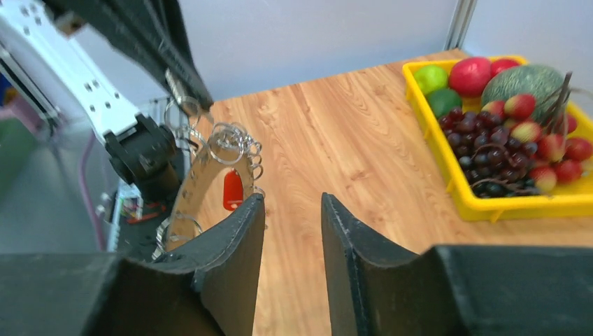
Q: Compared with the spot at <62, 71>, is the spot at <553, 73> farther from the camera? Yes or no?
A: yes
Q: Compared with the spot at <382, 45>, is the spot at <361, 231> farther from the camera? Yes or no?
A: no
Q: Compared with the spot at <423, 94>, is the spot at <241, 304> farther from the camera? Yes or no?
A: no
Q: Let me know the depth of the spot at <236, 38>. Give it in cm. Leave out the unit.
A: 66.9
